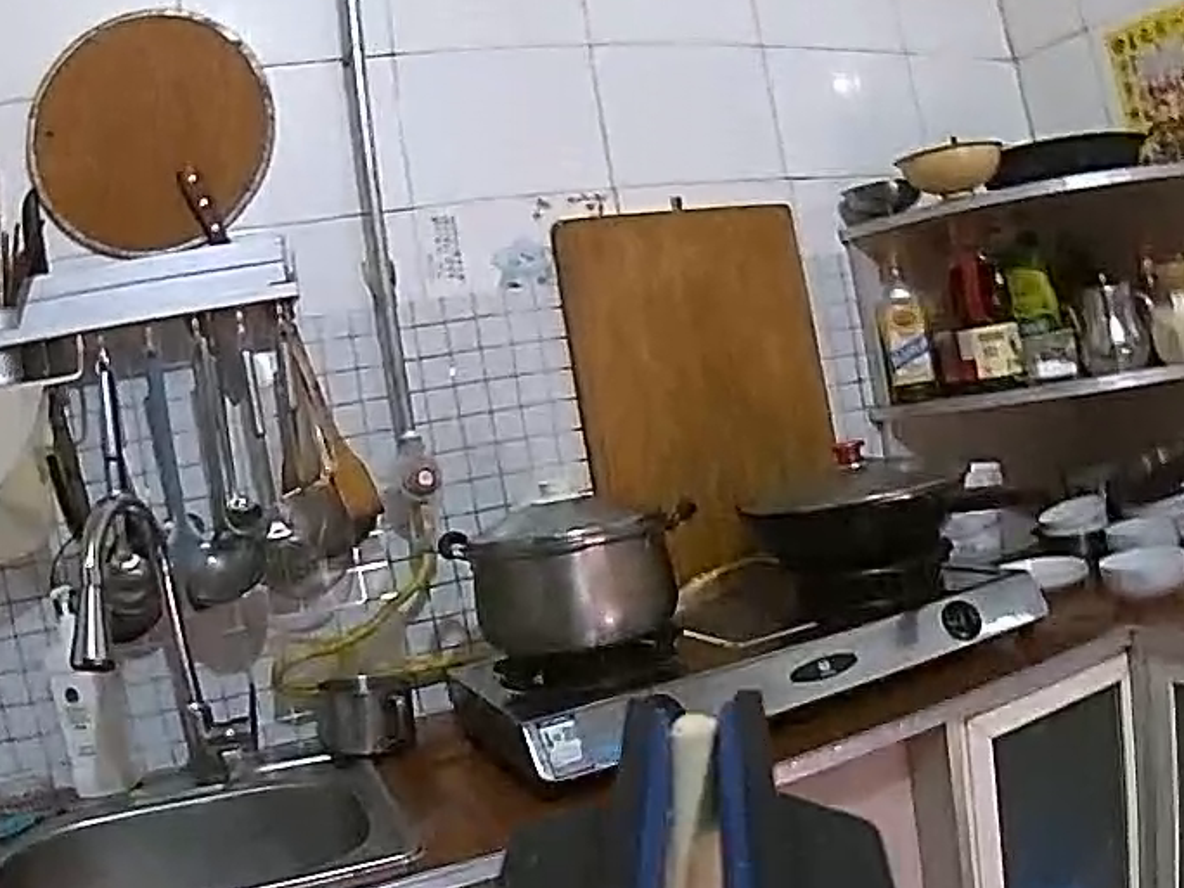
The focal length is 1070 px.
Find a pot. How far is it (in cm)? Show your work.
Pixel: (572, 570)
Opposite edges: (560, 499), (586, 651)
Apparent size = √((586 - 560)² + (651 - 499)²) = 154 px
Physical size ≈ 17.8 cm
Distance from the camera = focal length × physical size / apparent size = 1070 × 17.8 / 154 = 123.7 cm
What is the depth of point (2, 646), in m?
1.236
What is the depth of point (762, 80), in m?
1.797
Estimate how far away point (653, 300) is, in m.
1.660
